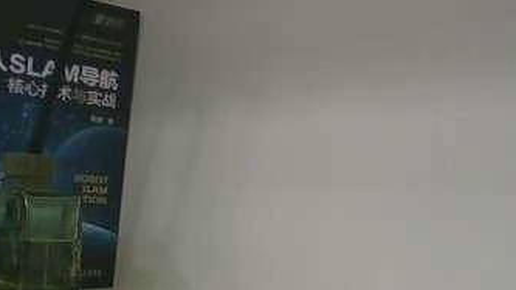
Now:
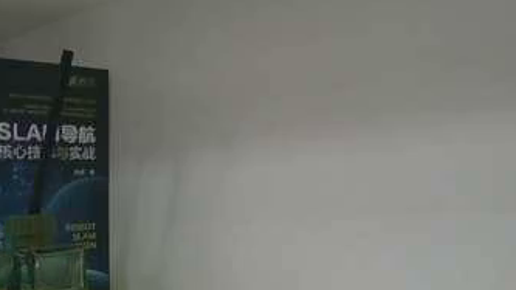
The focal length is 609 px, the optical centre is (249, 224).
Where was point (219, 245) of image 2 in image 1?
[232, 212]
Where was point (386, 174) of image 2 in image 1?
[427, 142]
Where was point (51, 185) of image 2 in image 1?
[64, 129]
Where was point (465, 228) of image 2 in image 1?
[515, 214]
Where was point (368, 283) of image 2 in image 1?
[390, 269]
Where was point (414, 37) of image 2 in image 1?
out of view
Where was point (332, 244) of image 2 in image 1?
[355, 220]
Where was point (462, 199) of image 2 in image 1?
[515, 178]
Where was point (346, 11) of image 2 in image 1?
out of view
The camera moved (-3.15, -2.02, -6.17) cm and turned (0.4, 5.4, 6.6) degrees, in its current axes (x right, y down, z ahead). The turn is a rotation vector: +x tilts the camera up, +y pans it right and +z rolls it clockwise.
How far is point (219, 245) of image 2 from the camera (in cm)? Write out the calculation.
Same point in image 1: (232, 212)
Lens distortion: small
With the camera's turn undone = (232, 212) rotated by (-0.4, -5.4, -6.6) degrees = (173, 222)
Shift in x = 173 - 219 = -46 px
Pixels from centre = 173 - 249 = -76 px
Depth = (focal length · move right - pixels from centre · move ahead) / shift = (609 · (-3.15) - (-76) · (-6.17)) / (-46) = (-1918.35 - 468.92) / (-46) = -2387.27 / (-46) = 51.9 cm
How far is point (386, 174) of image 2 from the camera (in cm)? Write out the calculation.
Same point in image 1: (427, 142)
Lens distortion: small
With the camera's turn undone = (427, 142) rotated by (-0.4, -5.4, -6.6) degrees = (356, 132)
Shift in y = 132 - 174 = -42 px
Pixels from centre = 132 - 224 = -92 px
Depth = (focal length · move down - pixels from centre · move ahead) / shift = (609 · (-2.02) - (-92) · (-6.17)) / (-42) = (-1230.18 - 567.64) / (-42) = -1797.82 / (-42) = 42.8 cm
